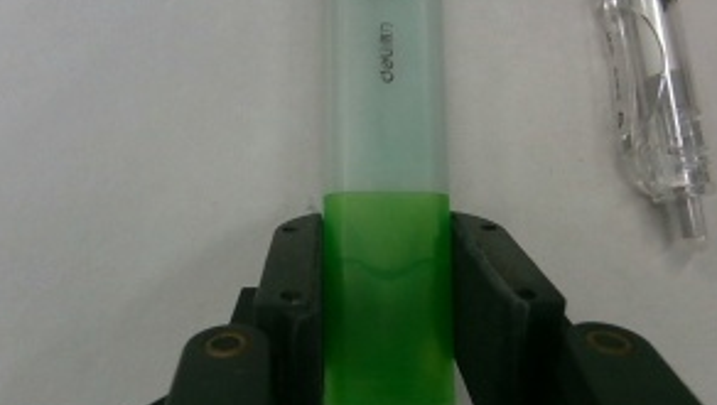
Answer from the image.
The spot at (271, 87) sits 12.1 centimetres from the camera.
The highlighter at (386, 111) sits 9.1 centimetres from the camera.
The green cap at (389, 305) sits 8.5 centimetres from the camera.
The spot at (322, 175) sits 11.8 centimetres from the camera.
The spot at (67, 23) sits 12.1 centimetres from the camera.
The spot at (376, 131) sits 9.0 centimetres from the camera.
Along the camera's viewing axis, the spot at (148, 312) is 11.0 centimetres out.
